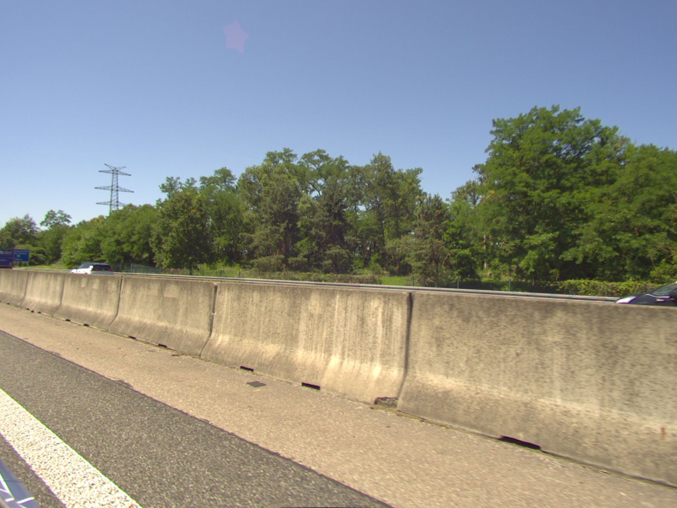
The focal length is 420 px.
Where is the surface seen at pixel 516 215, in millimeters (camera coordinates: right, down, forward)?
(22861, -4825, 55141)

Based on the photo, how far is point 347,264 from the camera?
63070 millimetres

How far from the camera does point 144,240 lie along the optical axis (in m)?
71.3

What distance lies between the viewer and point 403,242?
70.9 m

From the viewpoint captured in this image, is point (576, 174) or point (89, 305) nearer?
point (89, 305)

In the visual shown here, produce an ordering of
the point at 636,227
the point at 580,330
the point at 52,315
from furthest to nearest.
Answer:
the point at 636,227 → the point at 52,315 → the point at 580,330

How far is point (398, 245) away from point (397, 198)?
487 inches

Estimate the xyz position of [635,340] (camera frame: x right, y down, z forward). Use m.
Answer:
(2.14, 0.61, 3.12)

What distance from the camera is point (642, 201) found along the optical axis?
158 ft

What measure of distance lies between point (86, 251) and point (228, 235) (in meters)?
25.7

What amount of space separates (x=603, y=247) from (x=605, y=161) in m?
12.2

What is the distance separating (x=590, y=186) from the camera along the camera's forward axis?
54578mm

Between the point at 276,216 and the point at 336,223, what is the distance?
8959mm

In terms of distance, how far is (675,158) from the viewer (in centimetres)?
5244

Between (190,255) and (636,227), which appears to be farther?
(190,255)

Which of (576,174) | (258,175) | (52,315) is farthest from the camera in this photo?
(258,175)

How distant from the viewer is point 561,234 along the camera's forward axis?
5422cm

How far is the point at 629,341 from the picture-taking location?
3181mm

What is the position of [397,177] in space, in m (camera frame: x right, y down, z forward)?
(10.94, -13.92, 79.03)

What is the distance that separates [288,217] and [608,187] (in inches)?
1620

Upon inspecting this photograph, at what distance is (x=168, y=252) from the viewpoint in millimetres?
61220

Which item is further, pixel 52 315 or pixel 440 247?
pixel 440 247

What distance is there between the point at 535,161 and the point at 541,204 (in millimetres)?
7369
